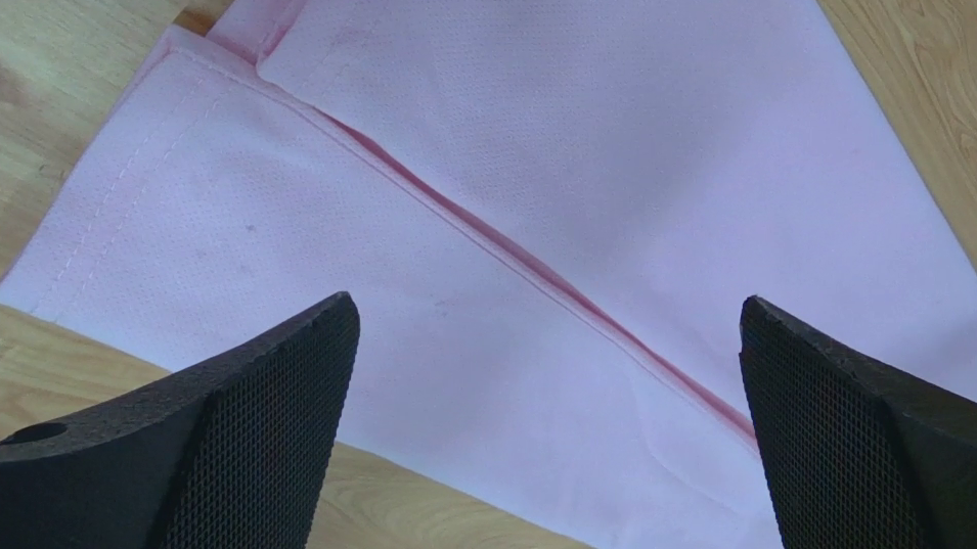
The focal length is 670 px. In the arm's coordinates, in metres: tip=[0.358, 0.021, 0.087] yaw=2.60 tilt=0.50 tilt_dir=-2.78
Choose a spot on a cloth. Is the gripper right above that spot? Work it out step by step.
Cloth: pixel (578, 78)
Going straight down, the gripper lands at: (472, 174)
Offset right in the picture ≈ 0.035 m
Offset up in the picture ≈ 0.028 m
Picture right, in the arm's axes = (cos(yaw), sin(yaw)) = (cos(2.60), sin(2.60)) = (-0.857, 0.516)
Picture up, in the arm's axes = (-sin(yaw), cos(yaw)) = (-0.516, -0.857)
Move = offset right × picture right + offset up × picture up = 0.035 × (-0.857, 0.516) + 0.028 × (-0.516, -0.857) = (-0.044, -0.006) m
New position = tip + move = (0.358, 0.021) + (-0.044, -0.006) = (0.314, 0.015) m
Length of the move = √((-0.044)² + (-0.006)²) = 0.044 m
Lined up (within 0.02 m)? 0.044 ≥ 0.02, so no
